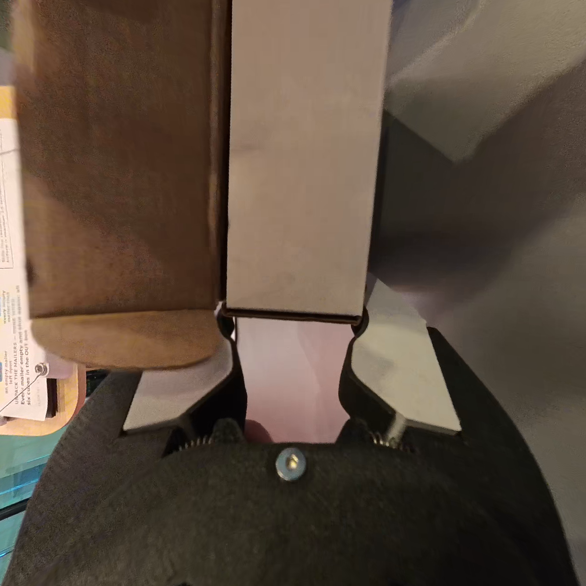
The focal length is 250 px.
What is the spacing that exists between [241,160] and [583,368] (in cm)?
15.1

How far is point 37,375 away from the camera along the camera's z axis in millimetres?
235

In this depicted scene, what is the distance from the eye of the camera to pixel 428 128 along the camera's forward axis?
0.446ft

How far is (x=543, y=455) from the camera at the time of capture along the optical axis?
0.11 meters

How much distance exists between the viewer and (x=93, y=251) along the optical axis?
64mm

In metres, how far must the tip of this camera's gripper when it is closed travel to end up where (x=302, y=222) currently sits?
0.06

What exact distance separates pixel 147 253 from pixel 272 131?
0.06 metres

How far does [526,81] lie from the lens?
4.17 inches

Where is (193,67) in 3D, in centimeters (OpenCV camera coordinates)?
(-2.8, -6.3, 6.9)

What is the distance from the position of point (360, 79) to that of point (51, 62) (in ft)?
0.26

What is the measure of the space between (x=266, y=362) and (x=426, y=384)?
0.21m

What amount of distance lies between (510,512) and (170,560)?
0.06 m

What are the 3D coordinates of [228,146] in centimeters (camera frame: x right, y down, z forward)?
(-2.2, -5.0, 8.3)

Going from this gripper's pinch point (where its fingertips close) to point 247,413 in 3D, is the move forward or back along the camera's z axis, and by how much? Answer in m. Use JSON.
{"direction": "forward", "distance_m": 0.157}

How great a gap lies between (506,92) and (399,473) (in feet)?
0.52

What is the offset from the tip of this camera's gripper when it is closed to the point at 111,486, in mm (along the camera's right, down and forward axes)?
(-37, 49, -93)

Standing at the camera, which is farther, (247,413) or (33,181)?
(247,413)

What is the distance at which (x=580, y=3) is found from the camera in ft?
0.31

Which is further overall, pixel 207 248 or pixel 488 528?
pixel 207 248

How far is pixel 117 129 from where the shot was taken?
0.06 meters

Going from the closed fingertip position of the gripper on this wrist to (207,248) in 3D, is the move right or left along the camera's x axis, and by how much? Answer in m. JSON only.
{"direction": "left", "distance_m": 0.028}

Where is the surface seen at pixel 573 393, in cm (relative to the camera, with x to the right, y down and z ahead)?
(11.3, 4.0, 9.9)

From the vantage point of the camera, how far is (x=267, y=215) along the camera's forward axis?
0.275ft

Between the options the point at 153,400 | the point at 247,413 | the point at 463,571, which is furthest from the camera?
the point at 247,413

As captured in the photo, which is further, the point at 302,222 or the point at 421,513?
the point at 302,222

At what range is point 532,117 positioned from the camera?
10.5 centimetres

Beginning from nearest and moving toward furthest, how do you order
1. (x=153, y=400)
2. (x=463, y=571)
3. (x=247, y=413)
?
(x=463, y=571)
(x=153, y=400)
(x=247, y=413)
